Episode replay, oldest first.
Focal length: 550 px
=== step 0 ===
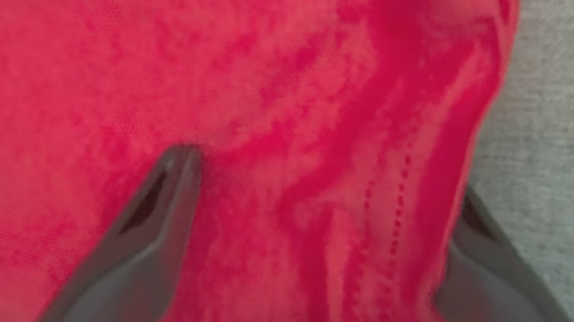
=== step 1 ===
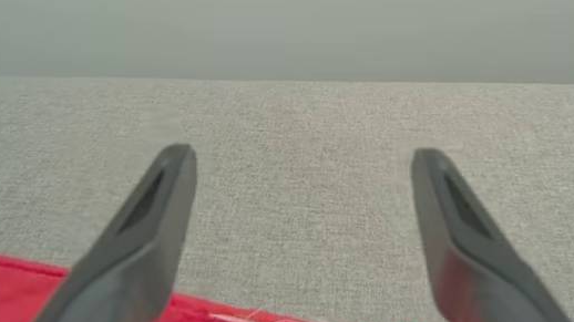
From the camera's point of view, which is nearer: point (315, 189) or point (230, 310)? Point (230, 310)
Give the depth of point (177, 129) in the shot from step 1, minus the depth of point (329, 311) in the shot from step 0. 26.5 centimetres
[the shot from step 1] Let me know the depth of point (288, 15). 61.4 centimetres
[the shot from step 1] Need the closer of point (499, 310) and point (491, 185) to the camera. Point (499, 310)
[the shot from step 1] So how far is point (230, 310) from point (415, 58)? 46.1 centimetres
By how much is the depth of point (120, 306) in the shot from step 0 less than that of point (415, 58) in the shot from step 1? 55.2 centimetres
